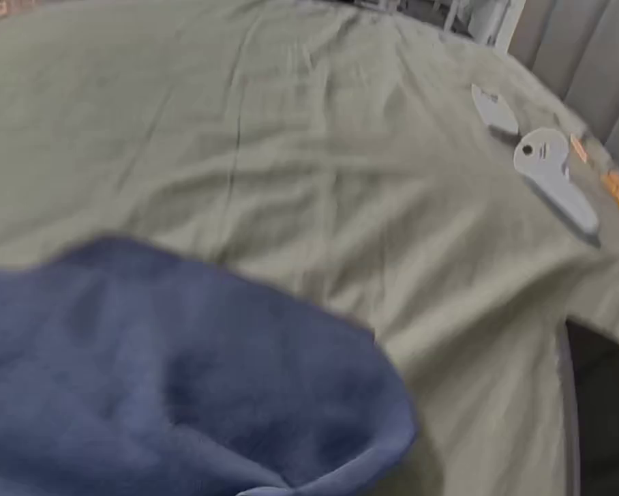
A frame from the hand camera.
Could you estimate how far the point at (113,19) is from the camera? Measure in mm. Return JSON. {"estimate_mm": 596}
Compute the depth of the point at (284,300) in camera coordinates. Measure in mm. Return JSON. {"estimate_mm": 208}
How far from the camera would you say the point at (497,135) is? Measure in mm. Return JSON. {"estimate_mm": 443}
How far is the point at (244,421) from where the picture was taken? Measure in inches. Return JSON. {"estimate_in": 5.9}
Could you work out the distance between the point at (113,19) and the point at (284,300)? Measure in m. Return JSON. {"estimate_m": 0.695}
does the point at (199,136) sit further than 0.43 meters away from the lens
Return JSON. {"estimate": false}
